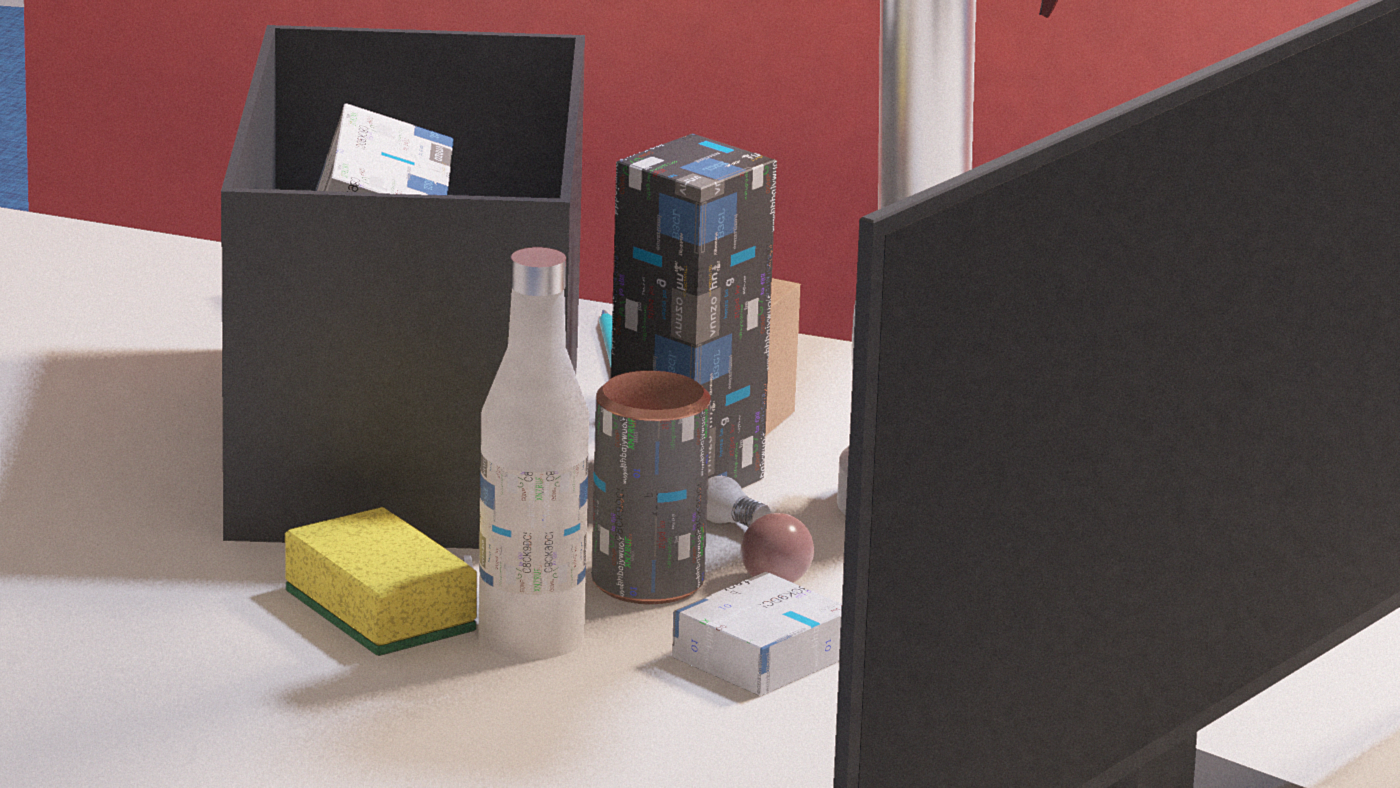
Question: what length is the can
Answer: 0.13 metres.

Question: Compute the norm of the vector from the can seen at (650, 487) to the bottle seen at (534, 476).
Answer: 0.10 metres.

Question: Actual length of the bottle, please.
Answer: 0.24 metres.

